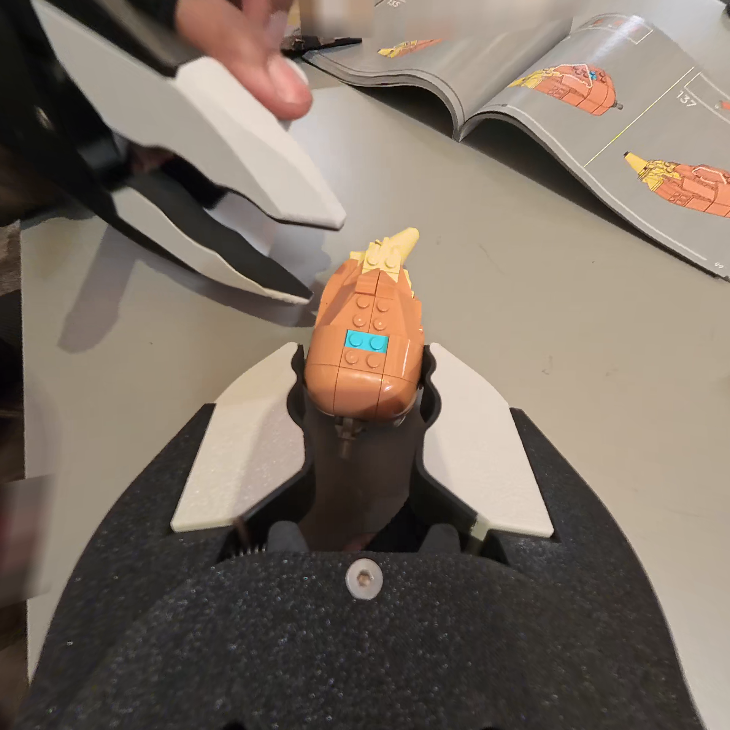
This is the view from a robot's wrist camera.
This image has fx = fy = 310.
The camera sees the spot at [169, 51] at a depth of 7.9 centimeters.
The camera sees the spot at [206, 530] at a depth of 6.0 centimeters.
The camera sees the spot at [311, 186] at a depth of 9.8 centimeters.
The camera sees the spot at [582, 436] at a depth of 14.4 centimeters.
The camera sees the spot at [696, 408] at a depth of 14.2 centimeters.
